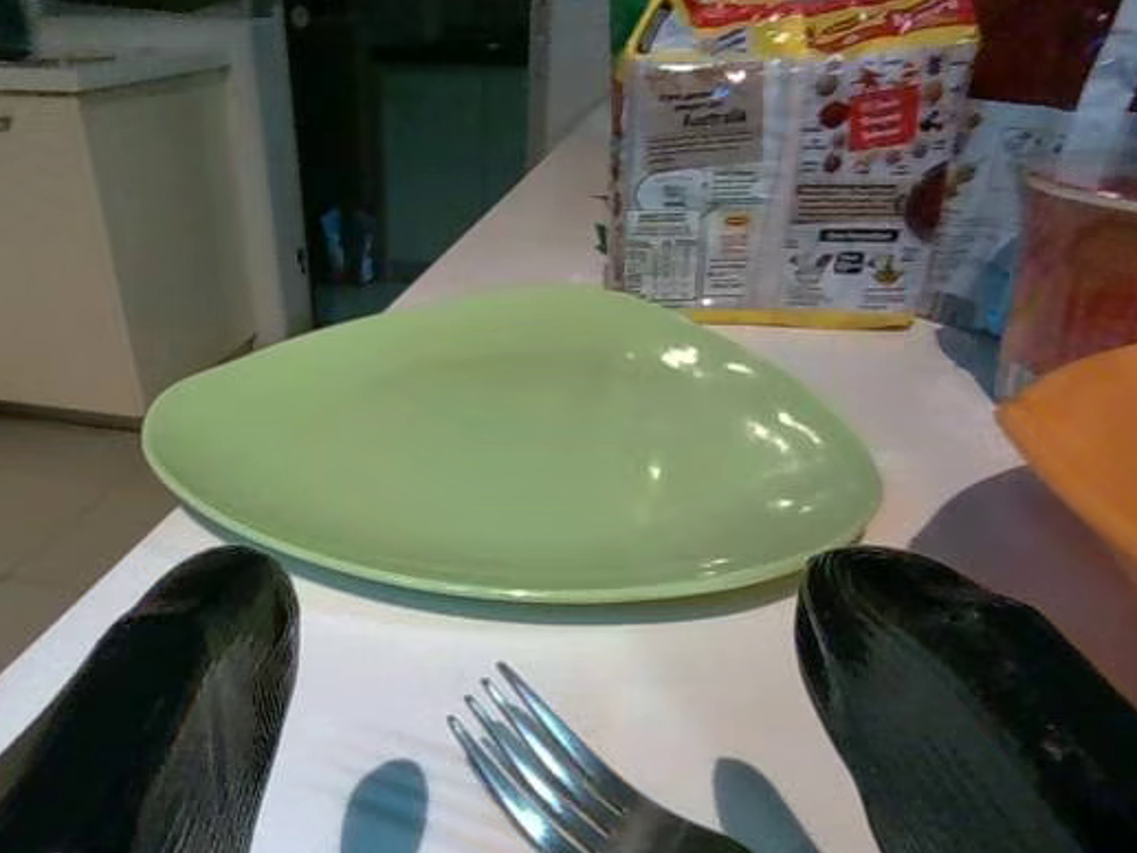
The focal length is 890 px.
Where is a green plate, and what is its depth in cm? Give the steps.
Position in the image: (566, 442)
Endpoints: (144, 444), (860, 444)
Apparent size = 860 - 144 = 716 px
True size ~ 22.9 cm
Distance = focal length * true size / apparent size = 890 * 22.9 / 716 = 28.5 cm
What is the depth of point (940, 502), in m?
0.271
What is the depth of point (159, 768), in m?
0.064
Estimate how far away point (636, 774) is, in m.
0.175
